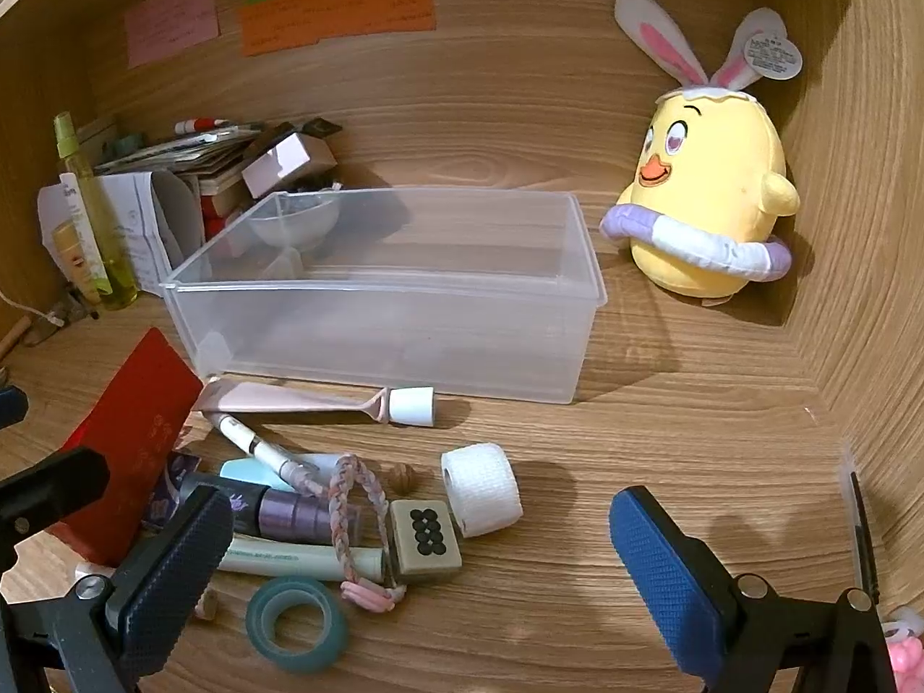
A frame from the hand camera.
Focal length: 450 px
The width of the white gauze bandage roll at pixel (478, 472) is 2.8 centimeters.
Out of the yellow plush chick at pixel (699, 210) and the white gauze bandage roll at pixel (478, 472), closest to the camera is the white gauze bandage roll.
